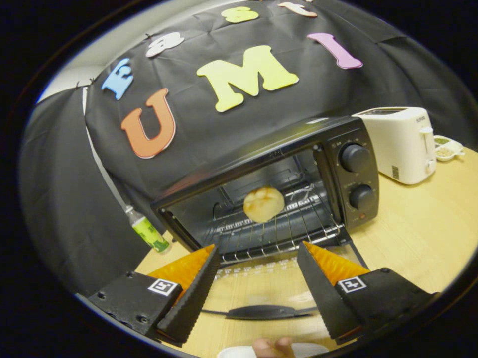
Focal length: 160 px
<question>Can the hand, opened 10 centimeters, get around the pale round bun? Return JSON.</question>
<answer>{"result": true}</answer>
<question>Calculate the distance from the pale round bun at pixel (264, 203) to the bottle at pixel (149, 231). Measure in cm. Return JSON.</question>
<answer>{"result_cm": 35.6}</answer>
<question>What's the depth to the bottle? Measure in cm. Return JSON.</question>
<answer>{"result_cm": 36.4}</answer>
